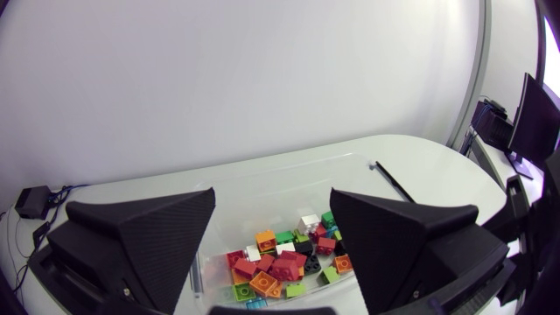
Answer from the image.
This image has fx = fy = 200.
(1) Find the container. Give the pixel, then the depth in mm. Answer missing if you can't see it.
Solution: (262, 185), 284 mm
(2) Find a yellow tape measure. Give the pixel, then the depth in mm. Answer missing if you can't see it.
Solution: missing
